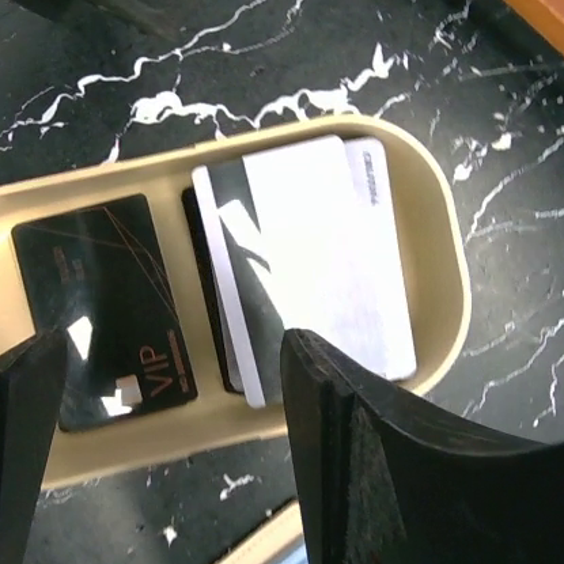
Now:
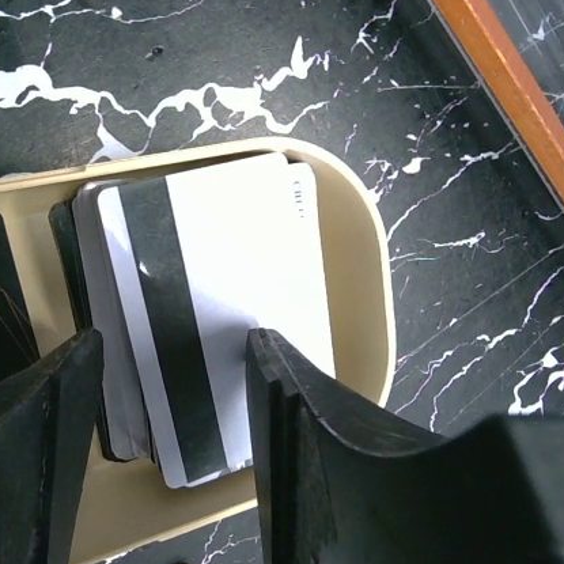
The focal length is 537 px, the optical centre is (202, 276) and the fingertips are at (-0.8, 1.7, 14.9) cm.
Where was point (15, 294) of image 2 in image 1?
[156, 255]
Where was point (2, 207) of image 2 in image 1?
[146, 190]
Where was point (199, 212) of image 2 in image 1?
[277, 182]
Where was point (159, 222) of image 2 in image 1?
[239, 193]
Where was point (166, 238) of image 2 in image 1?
[249, 204]
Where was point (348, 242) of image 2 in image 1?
[420, 209]
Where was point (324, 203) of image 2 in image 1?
[393, 170]
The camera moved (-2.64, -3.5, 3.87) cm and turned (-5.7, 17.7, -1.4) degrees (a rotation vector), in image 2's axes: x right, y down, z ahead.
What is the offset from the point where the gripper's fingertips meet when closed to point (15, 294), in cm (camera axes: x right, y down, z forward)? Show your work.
Match in image 1: (156, 255)
Lens distortion: small
Without the rotation = (156, 255) rotated by (5.7, -17.7, 1.4) degrees = (-22, 193)
Parallax in y = 193 − 294 = -101 px
Pixels from centre = 193 − 276 = -83 px
Depth = (focal length × move down − pixels from centre × move ahead) ÷ parallax = (537 × (-3.5) − (-83) × 3.87) ÷ (-101) = (-1879.5 − (-321.21)) ÷ (-101) = -1558.29 ÷ (-101) = 15.4 cm
Right of the camera = (x − centre x) × depth ÷ focal length = (15 − 202) × 15.4 ÷ 537 = -5.4 cm
Down from the camera = (y − centre y) × depth ÷ focal length = (294 − 276) × 15.4 ÷ 537 = 0.5 cm
From the fingertips = (right, down, depth) − fingertips = (-5.4, 0.5, 15.4) − (-0.8, 1.7, 14.9) = (-4.6, -1.2, 0.5) cm
Would the fingertips close on that exact spot? maybe
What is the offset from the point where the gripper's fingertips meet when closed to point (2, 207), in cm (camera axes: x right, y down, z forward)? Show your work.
Match in image 1: (146, 190)
Lens distortion: small
Without the rotation = (146, 190) rotated by (5.7, -17.7, 1.4) degrees = (-34, 120)
Parallax in y = 120 − 207 = -87 px
Pixels from centre = 120 − 276 = -156 px
Depth = (focal length × move down − pixels from centre × move ahead) ÷ parallax = (537 × (-3.5) − (-156) × 3.87) ÷ (-87) = (-1879.5 − (-603.72)) ÷ (-87) = -1275.78 ÷ (-87) = 14.7 cm
Right of the camera = (x − centre x) × depth ÷ focal length = (2 − 202) × 14.7 ÷ 537 = -5.5 cm
Down from the camera = (y − centre y) × depth ÷ focal length = (207 − 276) × 14.7 ÷ 537 = -1.9 cm
From the fingertips = (right, down, depth) − fingertips = (-5.5, -1.9, 14.7) − (-0.8, 1.7, 14.9) = (-4.7, -3.6, -0.2) cm
Would the fingertips close on that exact spot? no
